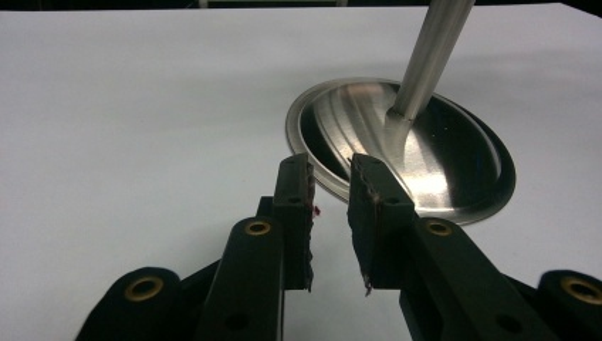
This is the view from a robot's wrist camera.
Query: I'd like the distance from the camera to the surface at [477, 208].
[1] 7.3 cm
[2] 15.7 cm
Result: 2
Query: Are the camera and the surface at [70, 252] separated by more than 20 cm?
[1] No
[2] Yes
Result: 1
Query: Which one is farther, camera-wise: the surface at [597, 188] or the surface at [97, 29]?
[1] the surface at [597, 188]
[2] the surface at [97, 29]
Result: 2
